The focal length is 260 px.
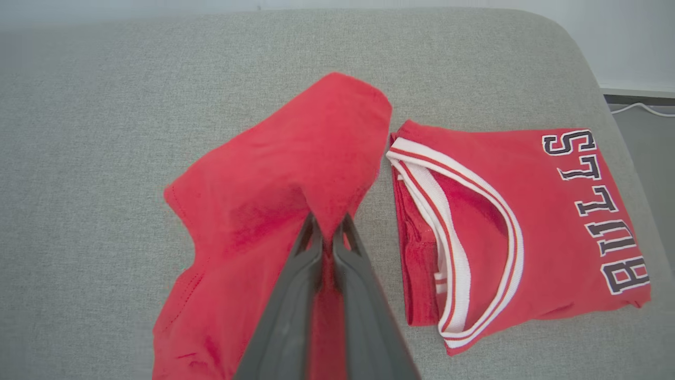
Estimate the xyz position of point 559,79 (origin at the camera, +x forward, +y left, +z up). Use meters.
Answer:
(0.289, -0.257, 0.127)

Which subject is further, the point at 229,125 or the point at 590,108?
the point at 590,108

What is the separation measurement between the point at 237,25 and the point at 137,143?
18.4 cm

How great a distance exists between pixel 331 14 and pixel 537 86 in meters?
0.25

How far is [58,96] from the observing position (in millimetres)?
266

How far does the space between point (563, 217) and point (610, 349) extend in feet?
0.39

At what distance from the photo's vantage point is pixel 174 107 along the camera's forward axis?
25.6 centimetres

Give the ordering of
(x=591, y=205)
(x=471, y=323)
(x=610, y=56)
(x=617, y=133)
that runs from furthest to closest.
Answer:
(x=610, y=56)
(x=617, y=133)
(x=591, y=205)
(x=471, y=323)

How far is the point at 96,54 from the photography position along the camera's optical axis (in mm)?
291

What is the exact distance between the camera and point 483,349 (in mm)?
201

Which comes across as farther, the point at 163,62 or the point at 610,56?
the point at 610,56

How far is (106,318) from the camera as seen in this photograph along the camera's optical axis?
7.97 inches

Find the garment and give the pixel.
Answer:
[295,158]

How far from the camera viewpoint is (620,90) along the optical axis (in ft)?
2.01

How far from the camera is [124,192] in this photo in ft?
0.75

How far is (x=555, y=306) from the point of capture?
186 millimetres

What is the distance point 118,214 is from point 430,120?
0.30 m

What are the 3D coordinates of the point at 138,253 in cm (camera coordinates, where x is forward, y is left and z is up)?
(21.3, 16.5, -5.3)
